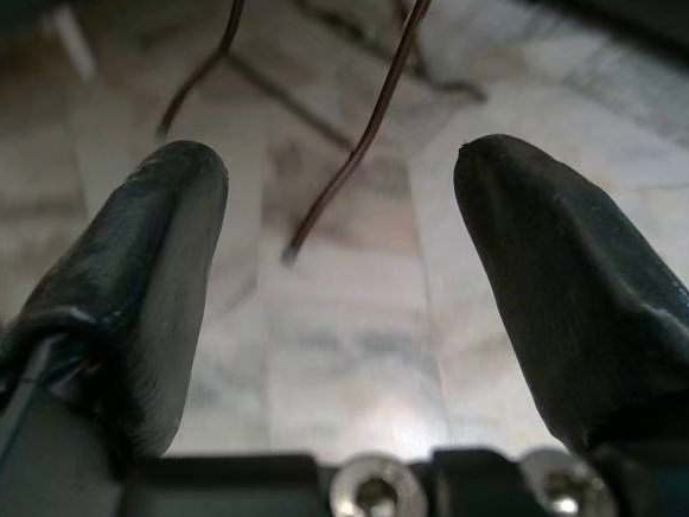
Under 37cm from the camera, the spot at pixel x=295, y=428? no
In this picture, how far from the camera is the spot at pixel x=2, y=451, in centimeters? 5.3cm
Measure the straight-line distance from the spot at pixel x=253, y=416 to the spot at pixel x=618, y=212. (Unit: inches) 30.1in
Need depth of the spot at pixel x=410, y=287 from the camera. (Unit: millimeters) 893mm
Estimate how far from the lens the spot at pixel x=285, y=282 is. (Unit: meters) 0.885m
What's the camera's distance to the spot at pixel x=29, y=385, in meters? 0.059m
